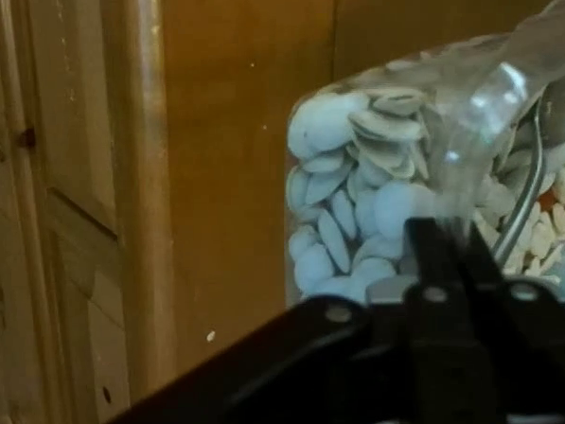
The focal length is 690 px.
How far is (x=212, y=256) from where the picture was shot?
29.2cm

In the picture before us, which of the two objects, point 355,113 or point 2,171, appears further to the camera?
point 2,171

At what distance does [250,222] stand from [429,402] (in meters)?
0.211

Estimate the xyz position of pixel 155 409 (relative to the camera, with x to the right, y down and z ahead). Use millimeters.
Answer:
(-17, 27, 99)

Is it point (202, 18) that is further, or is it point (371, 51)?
point (371, 51)

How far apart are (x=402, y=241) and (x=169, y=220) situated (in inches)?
5.17

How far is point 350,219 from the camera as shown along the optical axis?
0.185 m

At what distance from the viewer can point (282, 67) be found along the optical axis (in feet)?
0.920

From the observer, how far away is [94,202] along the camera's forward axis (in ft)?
1.369

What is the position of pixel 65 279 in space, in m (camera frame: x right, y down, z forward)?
(-0.151, 0.047, 0.498)

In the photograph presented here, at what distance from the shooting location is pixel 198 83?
0.850 ft

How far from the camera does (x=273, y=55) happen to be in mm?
276

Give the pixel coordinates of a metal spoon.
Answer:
(535, 183)

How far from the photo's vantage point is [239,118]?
0.276m

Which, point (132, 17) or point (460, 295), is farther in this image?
point (132, 17)

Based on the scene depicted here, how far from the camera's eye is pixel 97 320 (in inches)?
18.08

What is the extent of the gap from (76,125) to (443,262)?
0.321 m

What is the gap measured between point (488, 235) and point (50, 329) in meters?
0.441
